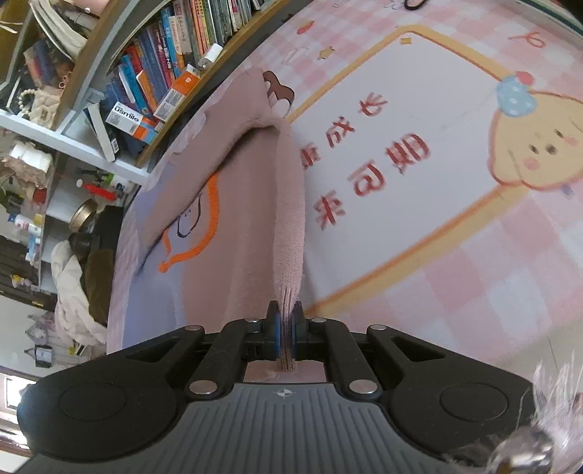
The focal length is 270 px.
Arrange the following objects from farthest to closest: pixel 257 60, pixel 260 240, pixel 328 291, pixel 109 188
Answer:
pixel 109 188 → pixel 257 60 → pixel 260 240 → pixel 328 291

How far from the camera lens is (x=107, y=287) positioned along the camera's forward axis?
2.033 ft

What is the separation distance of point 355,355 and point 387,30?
1.006 feet

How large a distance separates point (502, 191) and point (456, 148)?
0.042 meters

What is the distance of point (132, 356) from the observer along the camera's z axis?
0.065m

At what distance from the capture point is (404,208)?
15.4cm

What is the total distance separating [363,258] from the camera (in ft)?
0.540

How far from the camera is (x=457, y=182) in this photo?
0.133 metres

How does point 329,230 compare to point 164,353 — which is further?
point 329,230

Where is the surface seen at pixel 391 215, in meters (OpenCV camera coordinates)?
(0.068, -0.016, 0.159)

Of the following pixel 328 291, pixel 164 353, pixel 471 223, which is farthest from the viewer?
pixel 328 291

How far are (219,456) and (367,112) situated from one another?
231 mm

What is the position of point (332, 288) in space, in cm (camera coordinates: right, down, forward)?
(3.3, 3.1, 17.4)

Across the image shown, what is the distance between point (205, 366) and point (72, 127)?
0.856 metres

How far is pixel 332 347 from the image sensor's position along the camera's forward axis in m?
0.075

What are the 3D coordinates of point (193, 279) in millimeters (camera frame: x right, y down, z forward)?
(-88, 38, 259)

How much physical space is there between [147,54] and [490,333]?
739mm

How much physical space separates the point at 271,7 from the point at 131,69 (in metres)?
0.359

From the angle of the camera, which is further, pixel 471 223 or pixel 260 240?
pixel 260 240

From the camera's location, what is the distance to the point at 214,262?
24.0 cm

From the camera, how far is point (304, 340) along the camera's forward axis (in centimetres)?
9.0

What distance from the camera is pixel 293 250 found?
0.156 m
